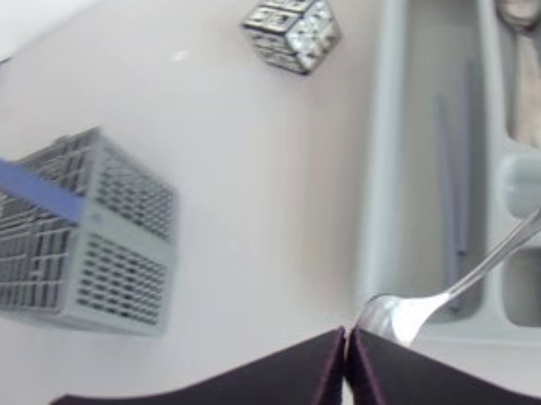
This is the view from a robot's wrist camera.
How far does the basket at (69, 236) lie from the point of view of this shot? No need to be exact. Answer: 11 in
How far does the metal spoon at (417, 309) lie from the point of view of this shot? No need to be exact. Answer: 5 in
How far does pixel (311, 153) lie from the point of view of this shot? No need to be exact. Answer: 14 in
